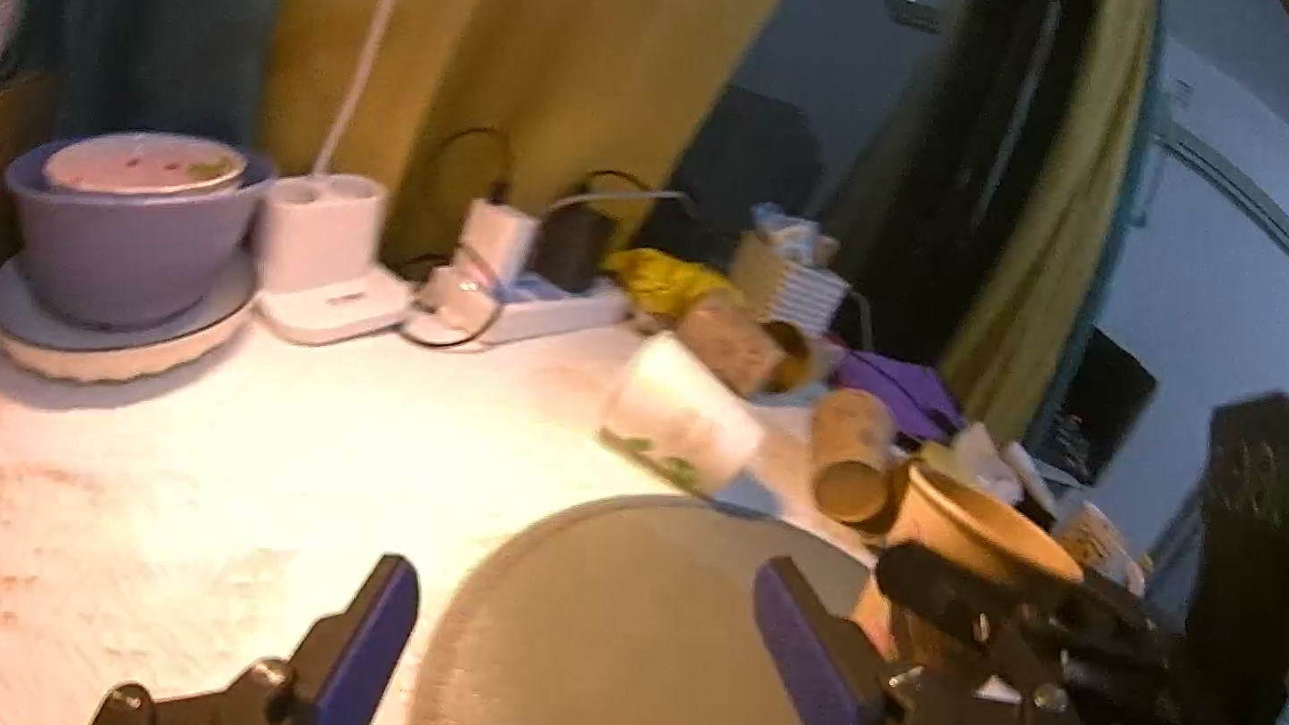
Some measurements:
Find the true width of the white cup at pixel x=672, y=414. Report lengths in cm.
8.2 cm
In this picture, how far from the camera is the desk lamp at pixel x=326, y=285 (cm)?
31.7 cm
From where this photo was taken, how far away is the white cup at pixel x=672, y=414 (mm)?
292 mm
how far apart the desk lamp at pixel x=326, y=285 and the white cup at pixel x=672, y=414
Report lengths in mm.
231 mm
